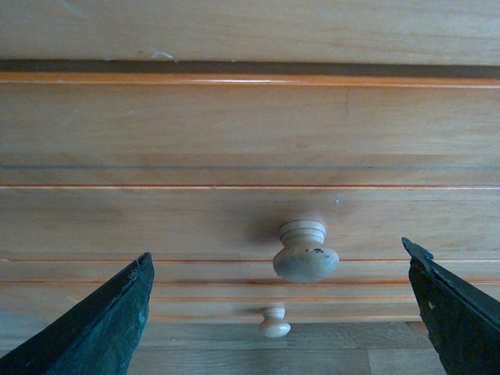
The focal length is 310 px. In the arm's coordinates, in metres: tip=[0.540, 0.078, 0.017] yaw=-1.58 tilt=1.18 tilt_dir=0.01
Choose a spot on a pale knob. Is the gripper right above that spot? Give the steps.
Pale knob: pixel (305, 255)
Spot straight below the gripper: (273, 273)
Error right in the picture ≈ 0.010 m
Error up in the picture ≈ 0.003 m
Picture right, in the arm's axes = (cos(yaw), sin(yaw)) = (cos(-1.58), sin(-1.58)) = (-0.009, -1.000)
Picture up, in the arm's axes = (-sin(yaw), cos(yaw)) = (1.000, -0.009)
Move = error right × picture right + error up × picture up = 0.010 × (-0.009, -1.000) + 0.003 × (1.000, -0.009) = (0.003, -0.010) m
Goal = tip + move = (0.540, 0.078) + (0.003, -0.010) = (0.543, 0.068) m
Length of the move = √(0.003² + (-0.010)²) = 0.010 m
Lined up (within 0.02 m)? 0.010 < 0.02, so yes
